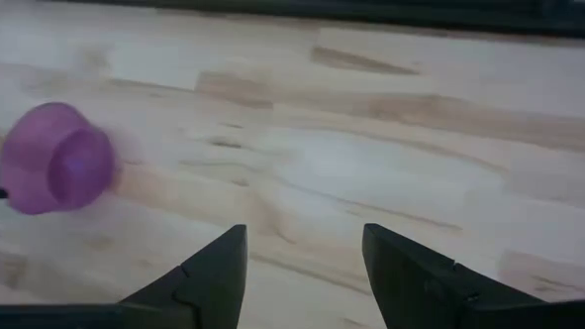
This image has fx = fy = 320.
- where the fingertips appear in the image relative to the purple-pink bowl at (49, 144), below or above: below
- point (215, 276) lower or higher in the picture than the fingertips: lower
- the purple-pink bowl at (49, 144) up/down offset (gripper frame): 33 millimeters down
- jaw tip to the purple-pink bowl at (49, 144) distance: 369 millimeters
